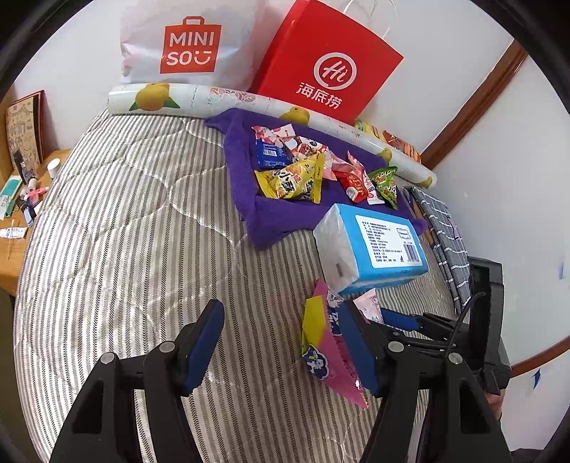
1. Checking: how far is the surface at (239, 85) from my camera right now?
30.8 cm
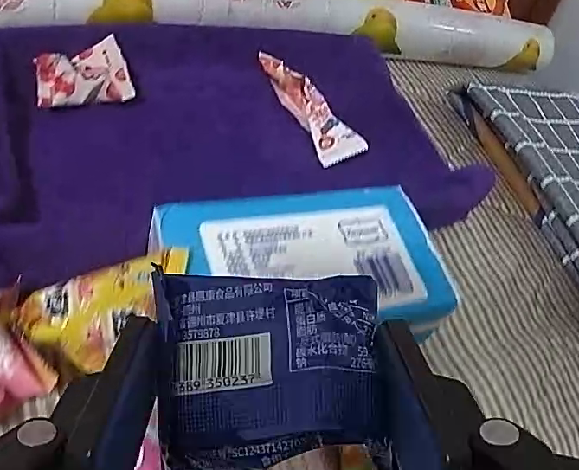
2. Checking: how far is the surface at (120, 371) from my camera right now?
9.5 cm
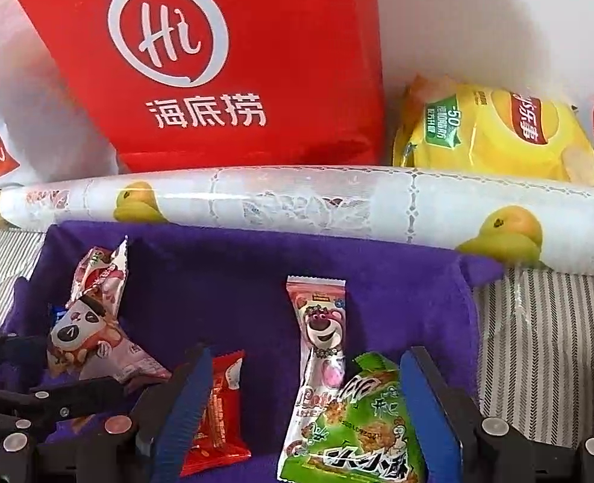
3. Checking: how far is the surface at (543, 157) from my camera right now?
22.4 cm
